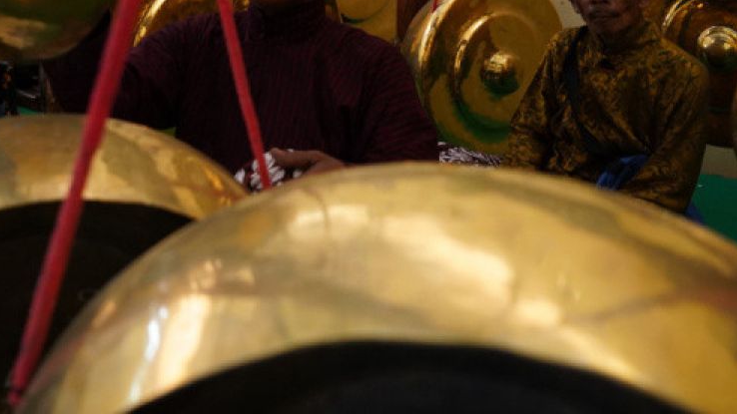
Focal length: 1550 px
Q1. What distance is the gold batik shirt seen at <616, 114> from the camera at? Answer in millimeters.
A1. 3599

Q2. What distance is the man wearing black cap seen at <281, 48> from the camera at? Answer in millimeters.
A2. 2717

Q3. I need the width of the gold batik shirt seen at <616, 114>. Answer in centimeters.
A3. 43

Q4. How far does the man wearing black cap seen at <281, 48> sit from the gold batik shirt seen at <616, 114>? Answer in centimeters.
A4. 121

